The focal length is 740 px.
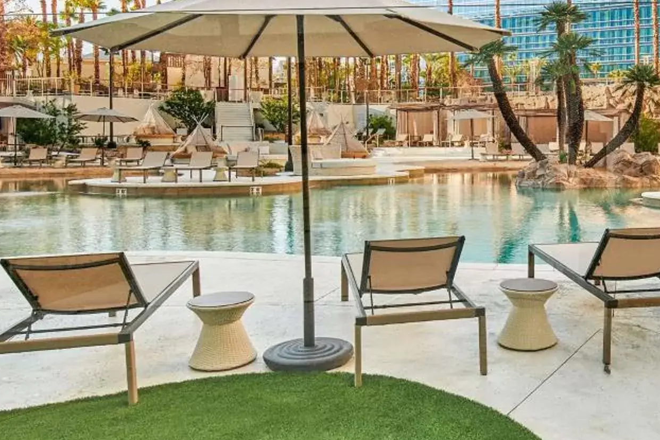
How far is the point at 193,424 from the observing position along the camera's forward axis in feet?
11.9

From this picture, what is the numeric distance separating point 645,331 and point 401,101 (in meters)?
31.4

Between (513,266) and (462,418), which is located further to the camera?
(513,266)

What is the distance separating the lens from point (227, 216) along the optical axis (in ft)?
44.6

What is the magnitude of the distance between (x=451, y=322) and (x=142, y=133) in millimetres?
31991

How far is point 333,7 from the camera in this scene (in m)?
3.72

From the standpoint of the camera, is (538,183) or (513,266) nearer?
(513,266)

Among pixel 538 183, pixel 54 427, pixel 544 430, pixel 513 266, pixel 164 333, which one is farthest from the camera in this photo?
pixel 538 183

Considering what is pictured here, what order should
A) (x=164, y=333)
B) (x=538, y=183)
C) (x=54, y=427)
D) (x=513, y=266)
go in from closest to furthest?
1. (x=54, y=427)
2. (x=164, y=333)
3. (x=513, y=266)
4. (x=538, y=183)

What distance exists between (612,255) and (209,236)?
7.65 metres

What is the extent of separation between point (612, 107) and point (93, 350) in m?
16.8

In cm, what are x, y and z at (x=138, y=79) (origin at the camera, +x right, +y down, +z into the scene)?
(-1131, -887, 4947)

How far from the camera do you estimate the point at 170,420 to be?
3721mm

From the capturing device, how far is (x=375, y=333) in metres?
5.03

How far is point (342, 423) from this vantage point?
349 cm

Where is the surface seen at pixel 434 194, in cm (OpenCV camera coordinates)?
(247, -61, 1705)

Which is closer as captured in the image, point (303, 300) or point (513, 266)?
point (303, 300)

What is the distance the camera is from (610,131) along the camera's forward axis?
19241 mm

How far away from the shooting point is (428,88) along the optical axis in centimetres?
3003

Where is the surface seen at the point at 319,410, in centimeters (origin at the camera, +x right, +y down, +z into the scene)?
(-2, 91, 370)

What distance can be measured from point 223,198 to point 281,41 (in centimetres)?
1139

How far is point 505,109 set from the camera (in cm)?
1963

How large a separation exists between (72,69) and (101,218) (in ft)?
116
